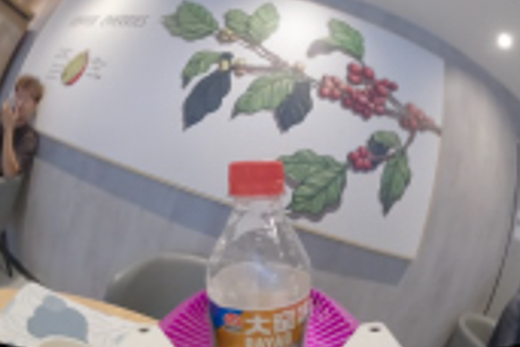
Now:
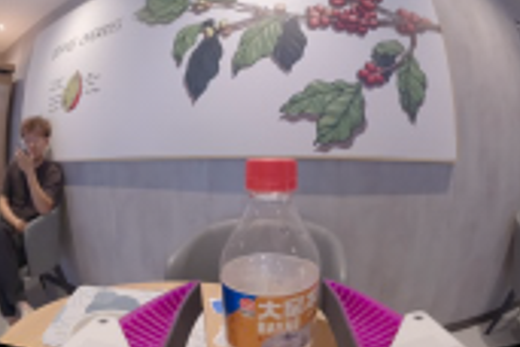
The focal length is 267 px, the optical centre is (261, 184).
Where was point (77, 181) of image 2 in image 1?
[48, 158]
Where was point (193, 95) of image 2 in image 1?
[186, 122]
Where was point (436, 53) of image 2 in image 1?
[428, 154]
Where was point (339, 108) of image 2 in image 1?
[320, 182]
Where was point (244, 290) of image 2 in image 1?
moved
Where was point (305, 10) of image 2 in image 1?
[321, 77]
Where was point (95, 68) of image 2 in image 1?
[105, 55]
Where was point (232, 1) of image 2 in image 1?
[257, 43]
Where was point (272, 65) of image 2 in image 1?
[271, 120]
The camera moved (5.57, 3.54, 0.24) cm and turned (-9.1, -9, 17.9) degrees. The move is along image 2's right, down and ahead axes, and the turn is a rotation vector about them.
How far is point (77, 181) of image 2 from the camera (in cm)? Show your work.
Match in image 1: (48, 158)
Lens distortion: too large to triangulate
Depth by eye ≈ 142.7 cm
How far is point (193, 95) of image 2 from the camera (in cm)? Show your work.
Match in image 1: (186, 122)
Lens distortion: too large to triangulate
Depth by eye ≈ 119.0 cm
